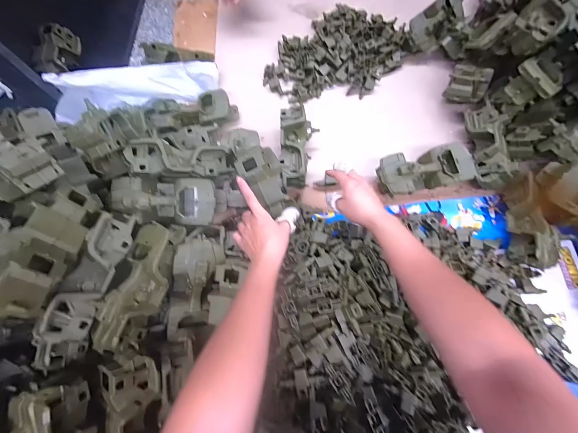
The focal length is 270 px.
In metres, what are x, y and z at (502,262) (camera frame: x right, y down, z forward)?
(0.388, 0.083, 0.505)

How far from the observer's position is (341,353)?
42.7cm

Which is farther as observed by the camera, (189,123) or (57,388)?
(189,123)

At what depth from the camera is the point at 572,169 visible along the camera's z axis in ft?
1.479

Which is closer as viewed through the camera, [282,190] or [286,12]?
[282,190]

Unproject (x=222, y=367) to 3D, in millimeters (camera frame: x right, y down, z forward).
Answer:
(-67, 150, 273)

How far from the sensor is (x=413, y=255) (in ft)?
1.064

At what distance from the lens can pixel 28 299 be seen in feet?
0.940

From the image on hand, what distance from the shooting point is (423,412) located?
0.392 m

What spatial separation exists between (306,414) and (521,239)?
47.3 cm

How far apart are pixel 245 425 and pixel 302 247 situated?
274 mm

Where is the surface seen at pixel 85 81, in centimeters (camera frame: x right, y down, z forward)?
(-36.5, -24.2, 47.6)

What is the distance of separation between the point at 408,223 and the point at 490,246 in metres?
0.161

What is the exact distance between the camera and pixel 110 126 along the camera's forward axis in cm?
40.6

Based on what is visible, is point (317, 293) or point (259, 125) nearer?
point (317, 293)

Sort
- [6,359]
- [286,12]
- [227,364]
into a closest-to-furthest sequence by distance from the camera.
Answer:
[227,364], [6,359], [286,12]

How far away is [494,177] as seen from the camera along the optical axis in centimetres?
51.1

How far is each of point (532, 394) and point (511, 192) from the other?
42.7 centimetres

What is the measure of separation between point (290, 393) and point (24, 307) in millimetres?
362

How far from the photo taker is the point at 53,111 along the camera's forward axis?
48.3cm

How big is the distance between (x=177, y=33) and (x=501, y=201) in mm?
878

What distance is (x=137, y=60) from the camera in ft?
2.325

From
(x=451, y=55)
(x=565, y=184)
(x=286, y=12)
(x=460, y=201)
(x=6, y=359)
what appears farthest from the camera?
(x=286, y=12)
